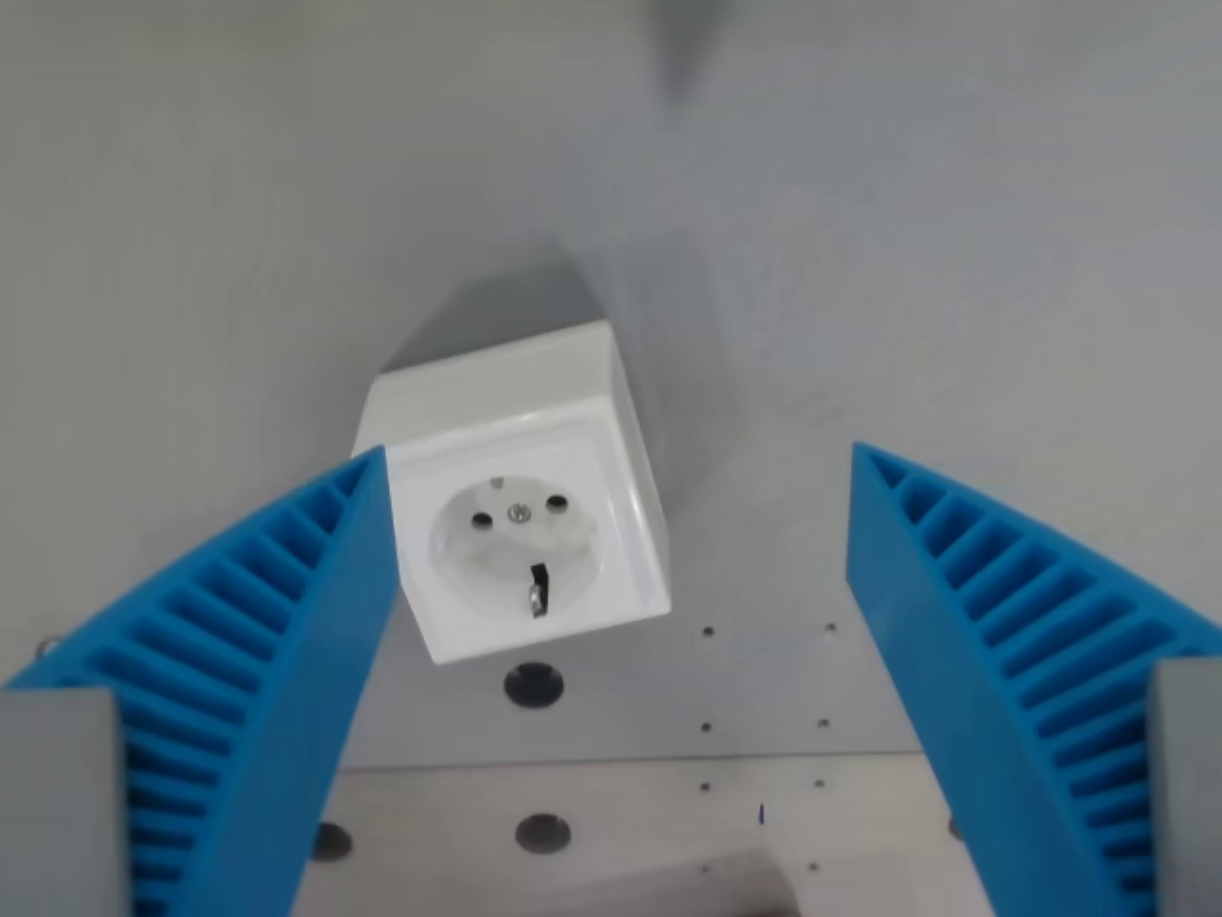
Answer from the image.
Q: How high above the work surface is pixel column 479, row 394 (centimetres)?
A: 2.9 centimetres.
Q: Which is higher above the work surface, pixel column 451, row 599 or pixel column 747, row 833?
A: Pixel column 451, row 599.
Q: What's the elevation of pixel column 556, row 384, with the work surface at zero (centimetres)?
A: 3.4 centimetres.
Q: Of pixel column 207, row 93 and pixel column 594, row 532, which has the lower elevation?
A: Pixel column 207, row 93.
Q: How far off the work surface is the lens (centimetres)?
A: 27.4 centimetres.
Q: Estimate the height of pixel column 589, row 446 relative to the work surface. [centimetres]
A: 4.8 centimetres.
